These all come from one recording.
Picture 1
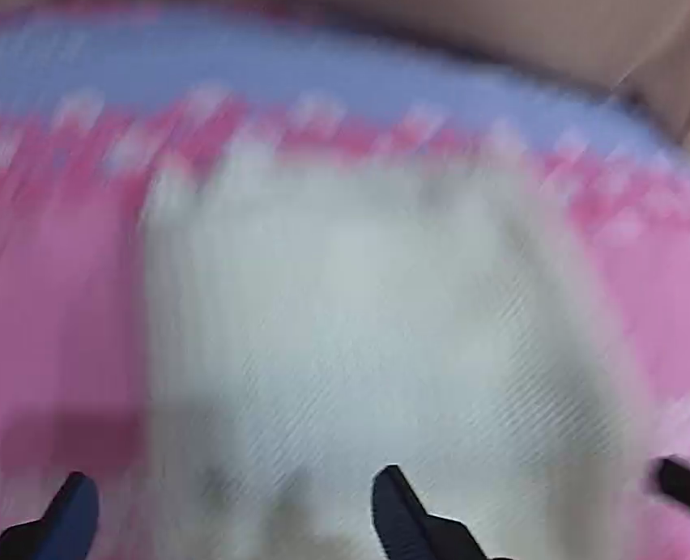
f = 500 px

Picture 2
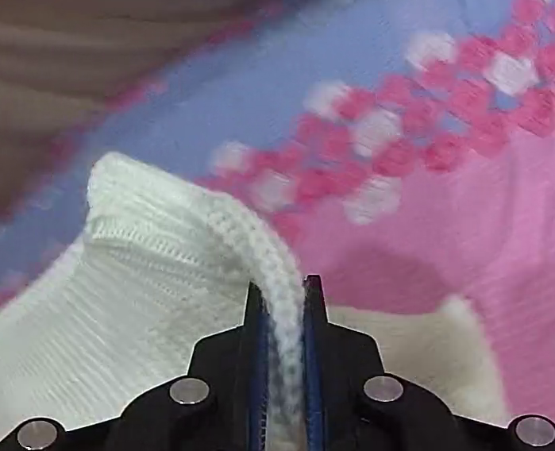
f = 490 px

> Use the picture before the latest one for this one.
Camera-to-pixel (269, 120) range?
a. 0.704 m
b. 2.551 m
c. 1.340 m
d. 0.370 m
d. 0.370 m
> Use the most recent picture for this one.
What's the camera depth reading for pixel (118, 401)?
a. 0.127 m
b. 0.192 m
b. 0.192 m
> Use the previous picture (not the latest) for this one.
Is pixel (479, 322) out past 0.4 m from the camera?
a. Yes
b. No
b. No
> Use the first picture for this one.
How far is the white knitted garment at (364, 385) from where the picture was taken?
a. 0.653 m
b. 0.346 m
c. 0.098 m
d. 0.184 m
d. 0.184 m
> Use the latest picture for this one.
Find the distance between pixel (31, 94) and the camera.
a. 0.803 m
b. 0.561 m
b. 0.561 m
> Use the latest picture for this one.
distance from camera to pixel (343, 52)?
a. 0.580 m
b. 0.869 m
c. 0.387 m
c. 0.387 m
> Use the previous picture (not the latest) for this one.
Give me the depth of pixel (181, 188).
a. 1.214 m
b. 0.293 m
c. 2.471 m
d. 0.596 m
b. 0.293 m
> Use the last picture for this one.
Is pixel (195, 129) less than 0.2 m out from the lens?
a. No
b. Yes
a. No
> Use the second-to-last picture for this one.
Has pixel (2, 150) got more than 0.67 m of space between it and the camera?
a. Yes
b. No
b. No
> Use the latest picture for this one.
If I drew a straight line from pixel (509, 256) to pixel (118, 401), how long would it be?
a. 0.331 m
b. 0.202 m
b. 0.202 m
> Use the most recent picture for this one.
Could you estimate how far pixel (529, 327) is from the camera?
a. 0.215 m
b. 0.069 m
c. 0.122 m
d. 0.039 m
a. 0.215 m
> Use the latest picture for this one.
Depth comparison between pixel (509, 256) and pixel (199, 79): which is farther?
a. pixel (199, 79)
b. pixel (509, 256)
a. pixel (199, 79)
